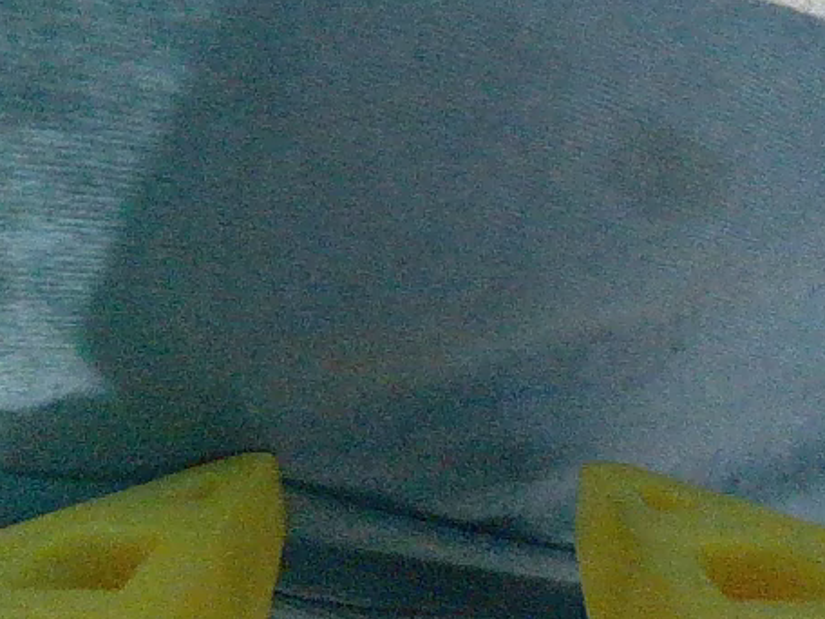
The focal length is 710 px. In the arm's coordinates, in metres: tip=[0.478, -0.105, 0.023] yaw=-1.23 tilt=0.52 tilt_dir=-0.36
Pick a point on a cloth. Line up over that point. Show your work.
Cloth: pixel (429, 207)
Going straight down, the gripper lands at: (413, 481)
Offset right in the image ≈ 0.002 m
Offset up in the image ≈ 0.039 m
Image right, in the arm's axes = (cos(yaw), sin(yaw)) = (cos(-1.23), sin(-1.23)) = (0.334, -0.942)
Image up, in the arm's axes = (-sin(yaw), cos(yaw)) = (0.942, 0.334)
Move = offset right × image right + offset up × image up = 0.002 × (0.334, -0.942) + 0.039 × (0.942, 0.334) = (0.037, 0.011) m
Goal = tip + move = (0.478, -0.105) + (0.037, 0.011) = (0.515, -0.094) m
Distance to move = √(0.037² + 0.011²) = 0.039 m
Lined up before moving (within 0.02 m)? 0.039 ≥ 0.02, so no
